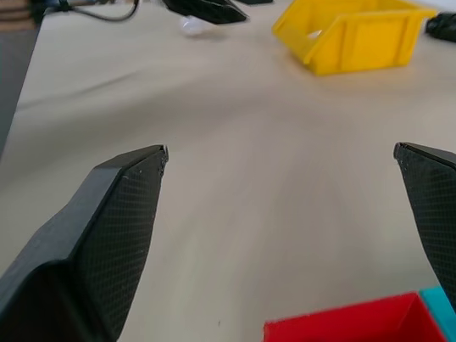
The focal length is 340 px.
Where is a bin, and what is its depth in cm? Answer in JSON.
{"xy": [340, 32], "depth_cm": 41.0}
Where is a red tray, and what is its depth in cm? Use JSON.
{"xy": [400, 318], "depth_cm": 15.8}
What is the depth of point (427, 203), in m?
0.08
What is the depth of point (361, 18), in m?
0.41
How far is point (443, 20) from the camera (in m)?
0.58
